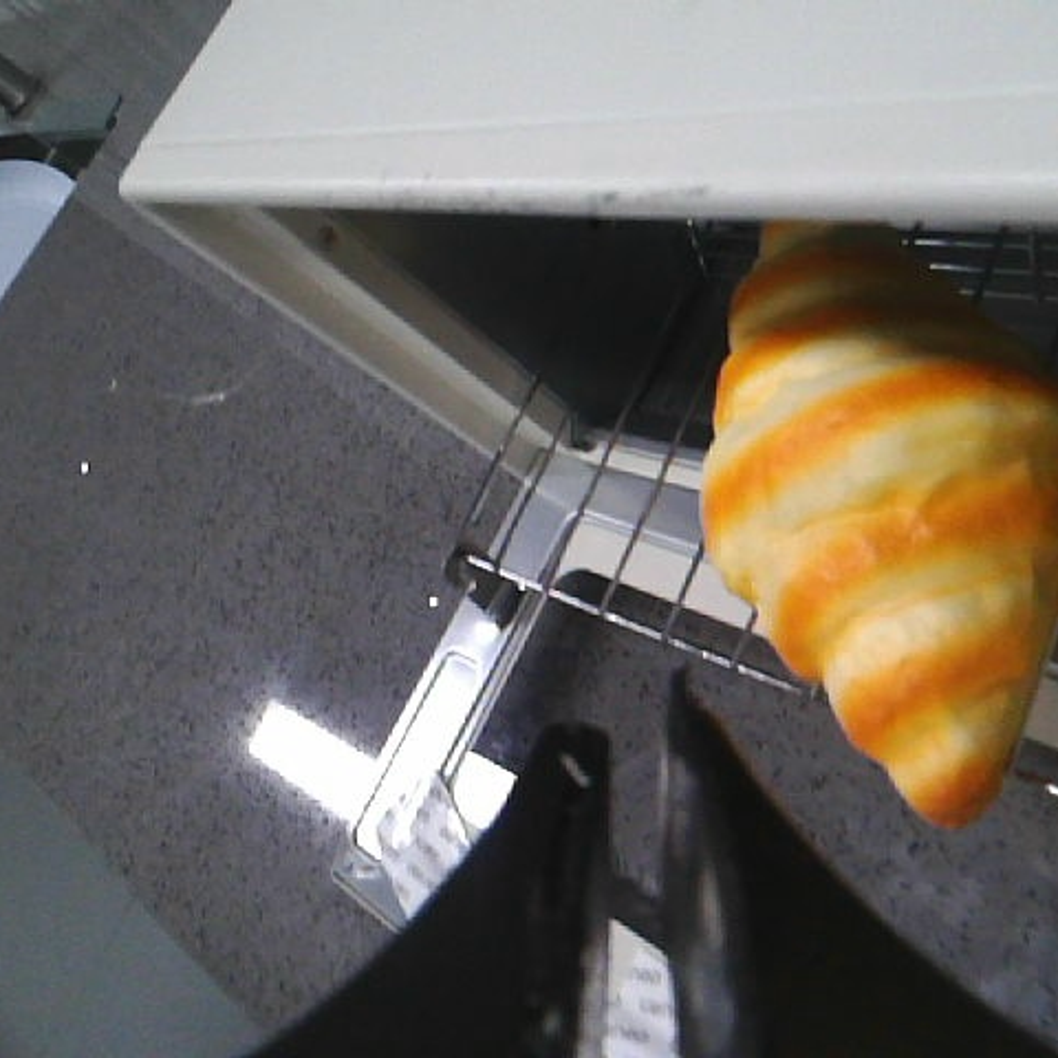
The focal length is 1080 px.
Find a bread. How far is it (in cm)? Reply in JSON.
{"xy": [891, 468], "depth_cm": 20.1}
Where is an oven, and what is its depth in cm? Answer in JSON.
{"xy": [486, 166], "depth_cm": 17.3}
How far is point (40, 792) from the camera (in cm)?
52.6
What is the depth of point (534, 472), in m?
0.373
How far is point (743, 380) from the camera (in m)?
0.238
